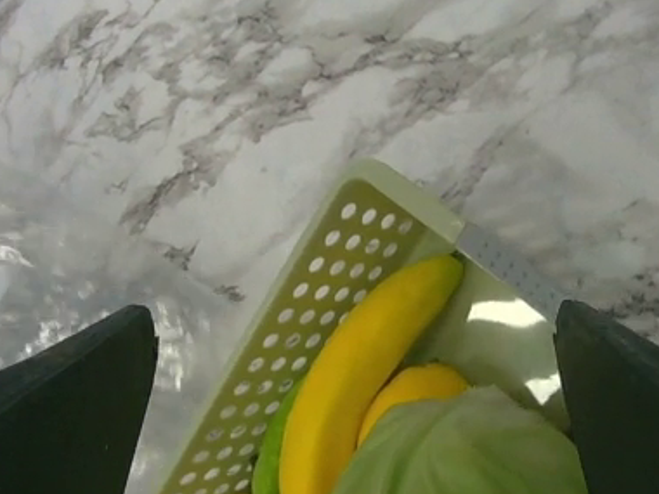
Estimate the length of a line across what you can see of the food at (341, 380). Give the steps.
True size ≈ 3.2 cm
Endpoints: (312, 364), (372, 398)
Size in the image = √((372 - 312)² + (398 - 364)²) = 69 px
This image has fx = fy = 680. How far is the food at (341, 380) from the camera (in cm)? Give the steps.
Depth = focal length · true size / size in the image = 680 · 3.2 / 69 = 31.5 cm
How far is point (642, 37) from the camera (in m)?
0.316
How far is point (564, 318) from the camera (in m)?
0.140
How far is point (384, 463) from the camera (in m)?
0.221
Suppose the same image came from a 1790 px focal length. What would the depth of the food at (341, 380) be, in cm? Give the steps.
Depth = focal length · true size / size in the image = 1790 · 3.2 / 69 = 83.0 cm
